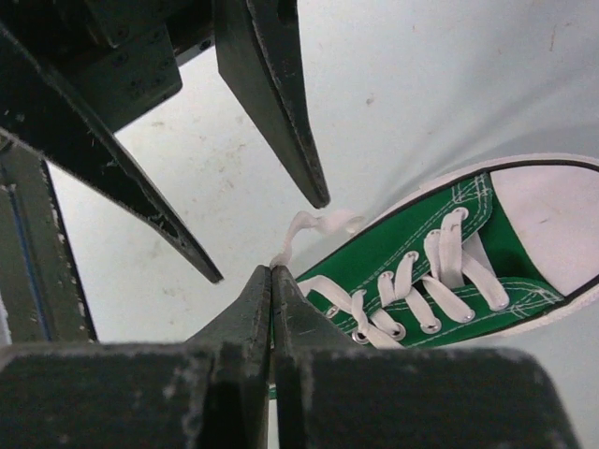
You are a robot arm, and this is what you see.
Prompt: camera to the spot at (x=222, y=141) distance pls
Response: Around 32.9 centimeters

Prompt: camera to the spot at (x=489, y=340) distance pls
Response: Around 24.5 centimeters

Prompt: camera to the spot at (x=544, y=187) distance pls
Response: Around 20.7 centimeters

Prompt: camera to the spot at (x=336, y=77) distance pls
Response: Around 29.2 centimeters

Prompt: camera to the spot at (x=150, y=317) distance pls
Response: Around 35.2 centimeters

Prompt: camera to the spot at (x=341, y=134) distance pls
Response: Around 28.9 centimeters

